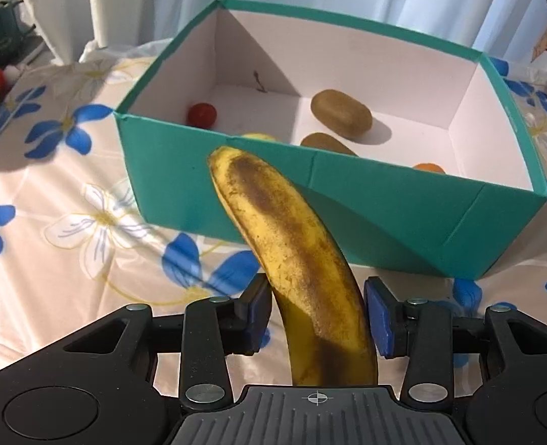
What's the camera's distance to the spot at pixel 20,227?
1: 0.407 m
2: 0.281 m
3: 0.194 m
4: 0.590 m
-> 2
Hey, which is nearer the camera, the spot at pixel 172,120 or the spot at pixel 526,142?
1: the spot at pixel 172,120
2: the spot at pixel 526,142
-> 2
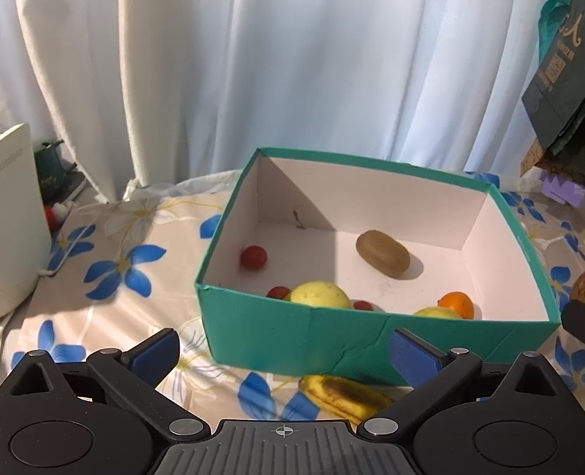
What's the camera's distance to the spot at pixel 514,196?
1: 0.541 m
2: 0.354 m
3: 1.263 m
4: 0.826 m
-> 1
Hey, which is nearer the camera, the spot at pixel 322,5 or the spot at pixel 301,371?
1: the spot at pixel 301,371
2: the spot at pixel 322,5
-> 1
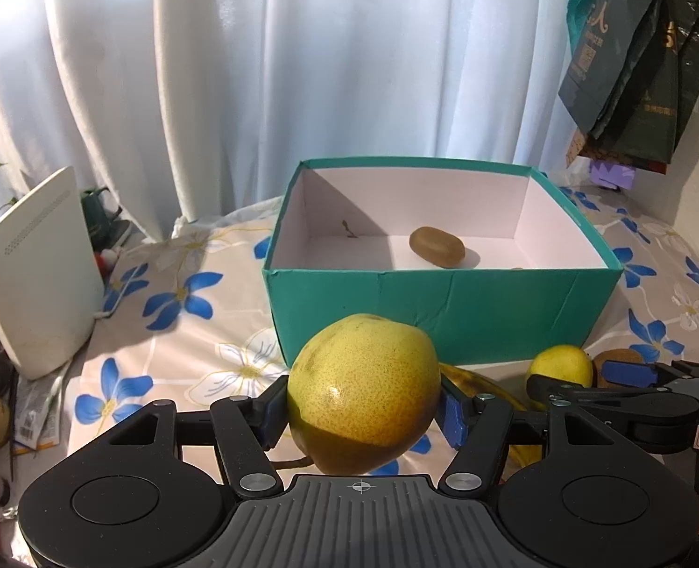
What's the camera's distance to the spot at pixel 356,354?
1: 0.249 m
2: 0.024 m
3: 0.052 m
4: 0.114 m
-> 4
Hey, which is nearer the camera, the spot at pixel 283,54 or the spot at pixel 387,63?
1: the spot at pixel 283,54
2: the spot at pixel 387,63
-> 1
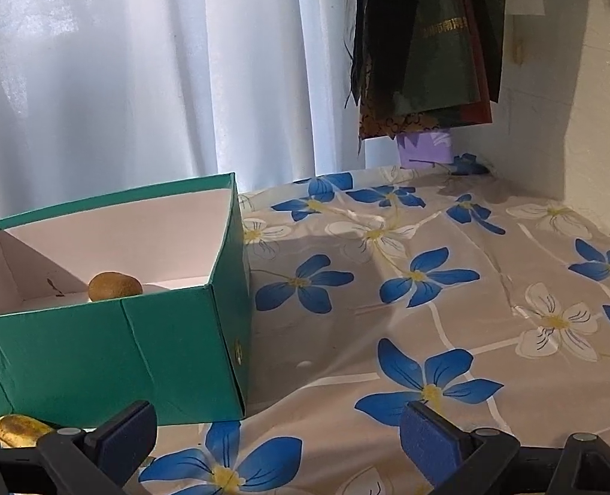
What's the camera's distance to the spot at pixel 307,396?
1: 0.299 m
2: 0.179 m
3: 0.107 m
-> 1
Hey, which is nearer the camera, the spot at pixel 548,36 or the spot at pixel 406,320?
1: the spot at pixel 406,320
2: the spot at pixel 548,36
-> 1
